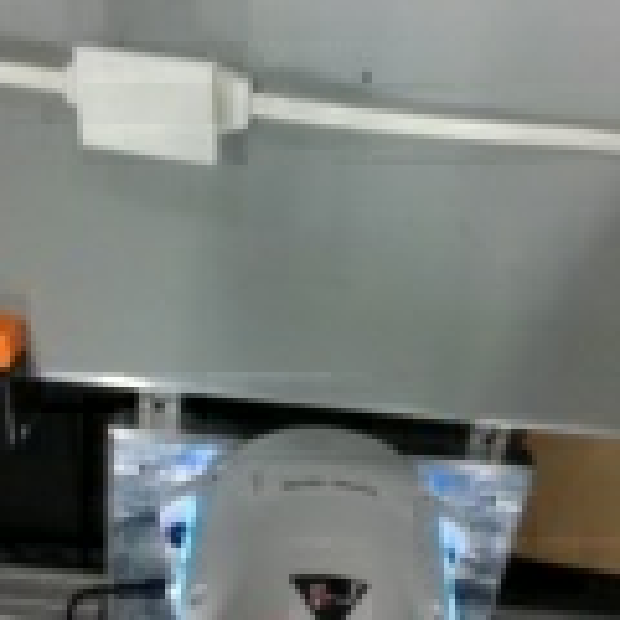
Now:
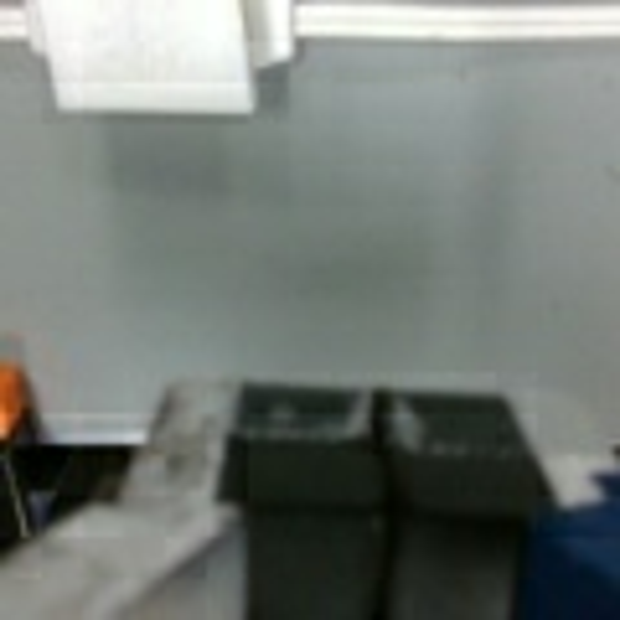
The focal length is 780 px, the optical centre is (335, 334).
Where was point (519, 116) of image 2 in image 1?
[401, 187]
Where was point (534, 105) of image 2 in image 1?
[412, 182]
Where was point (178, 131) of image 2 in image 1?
[164, 167]
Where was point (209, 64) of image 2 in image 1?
[190, 134]
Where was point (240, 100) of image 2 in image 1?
[209, 159]
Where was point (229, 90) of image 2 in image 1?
[202, 152]
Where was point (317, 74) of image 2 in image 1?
[266, 142]
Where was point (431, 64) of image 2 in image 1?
[344, 145]
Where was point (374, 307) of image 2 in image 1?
[291, 306]
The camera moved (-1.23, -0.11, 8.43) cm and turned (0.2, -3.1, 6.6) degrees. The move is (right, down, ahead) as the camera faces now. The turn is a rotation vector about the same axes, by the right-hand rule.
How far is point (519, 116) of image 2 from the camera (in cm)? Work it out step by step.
Match in image 1: (401, 187)
Lens distortion: small
With the camera's turn undone = (401, 187) rotated by (-0.2, 3.1, -6.6) degrees = (426, 180)
Disparity in x = 426 - 519 = -93 px
Pixels from centre = 426 - 335 = 91 px
Depth = (focal length * move right - pixels from centre * move ahead) / disparity = (780 * (-1.23) - 91 * 8.43) / (-93) = (-959.4 - 767.13) / (-93) = -1726.53 / (-93) = 18.6 cm
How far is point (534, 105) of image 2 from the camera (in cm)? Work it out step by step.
Match in image 1: (412, 182)
Lens distortion: small
With the camera's turn undone = (412, 182) rotated by (-0.2, 3.1, -6.6) degrees = (437, 174)
Disparity in x = 437 - 534 = -97 px
Pixels from centre = 437 - 335 = 102 px
Depth = (focal length * move right - pixels from centre * move ahead) / disparity = (780 * (-1.23) - 102 * 8.43) / (-97) = (-959.4 - 859.86) / (-97) = -1819.26 / (-97) = 18.8 cm
